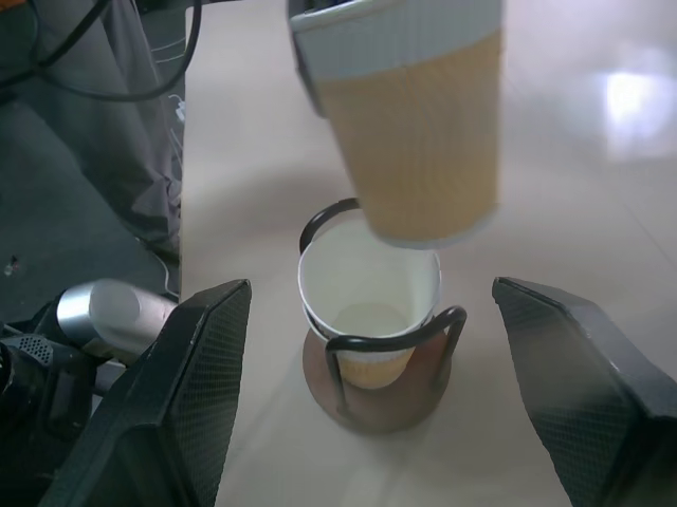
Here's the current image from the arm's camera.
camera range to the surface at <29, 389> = 33 centimeters
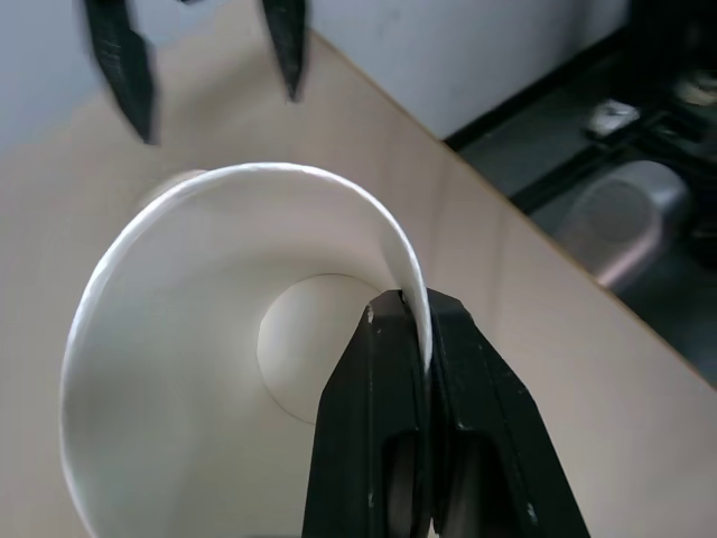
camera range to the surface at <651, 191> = 41 centimeters
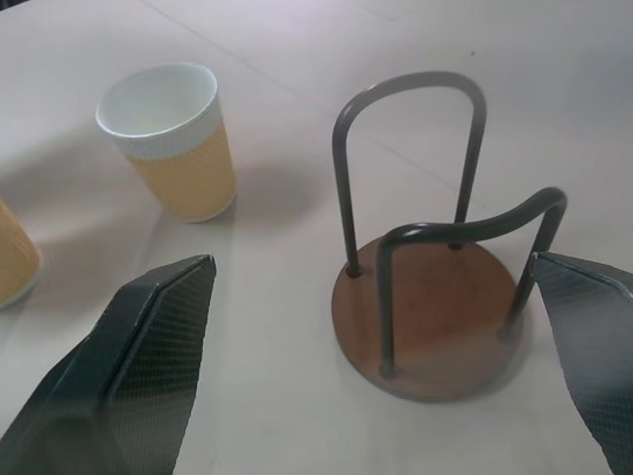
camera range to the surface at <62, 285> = 31 centimeters
